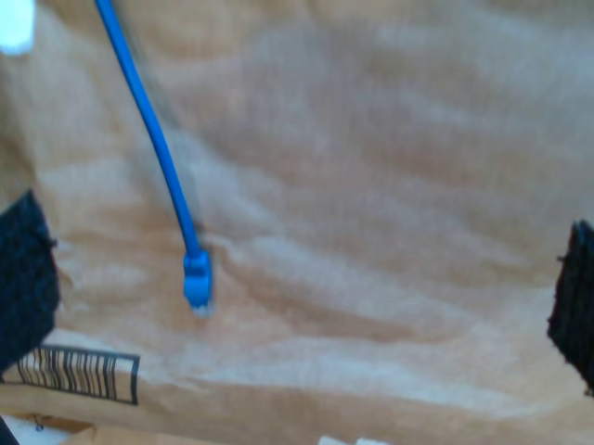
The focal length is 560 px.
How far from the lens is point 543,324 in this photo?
0.265 m

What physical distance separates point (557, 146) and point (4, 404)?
296mm

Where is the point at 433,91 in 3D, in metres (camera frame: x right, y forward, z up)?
(0.051, 0.225, 0.051)

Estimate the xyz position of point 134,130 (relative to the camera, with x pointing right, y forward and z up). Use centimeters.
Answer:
(-7.3, 24.3, 3.9)

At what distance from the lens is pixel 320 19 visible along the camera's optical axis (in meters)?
0.219

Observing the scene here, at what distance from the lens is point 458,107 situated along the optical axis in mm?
226

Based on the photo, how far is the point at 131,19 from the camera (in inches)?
8.52

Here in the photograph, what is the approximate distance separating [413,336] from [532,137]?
0.106 metres

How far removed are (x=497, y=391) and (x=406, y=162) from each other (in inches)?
4.98

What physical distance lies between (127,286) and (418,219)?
13.9 centimetres

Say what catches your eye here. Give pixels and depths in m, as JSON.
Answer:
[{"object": "barcode", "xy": [80, 370], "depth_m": 0.280}]

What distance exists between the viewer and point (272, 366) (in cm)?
27.5

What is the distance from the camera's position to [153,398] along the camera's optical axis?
28.4 cm

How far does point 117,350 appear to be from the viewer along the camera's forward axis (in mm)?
279

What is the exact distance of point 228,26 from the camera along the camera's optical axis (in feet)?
0.703
